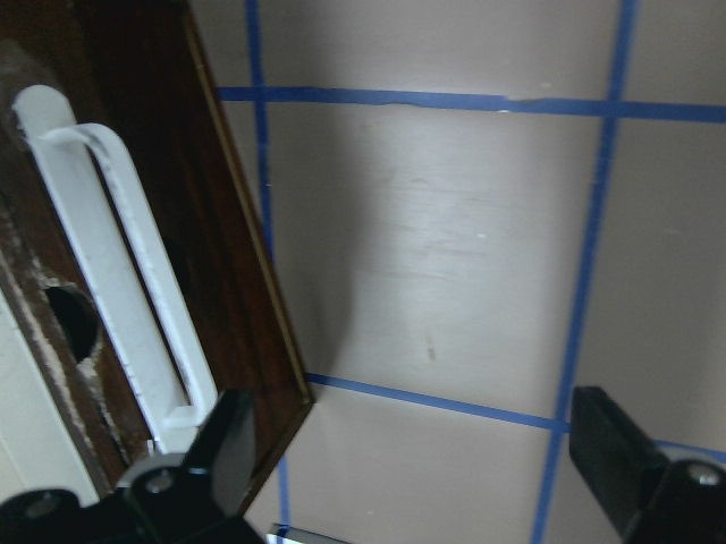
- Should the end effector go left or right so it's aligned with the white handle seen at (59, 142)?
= left
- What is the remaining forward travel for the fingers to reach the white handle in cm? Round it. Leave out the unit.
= 10
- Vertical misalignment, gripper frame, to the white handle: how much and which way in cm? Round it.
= 8 up
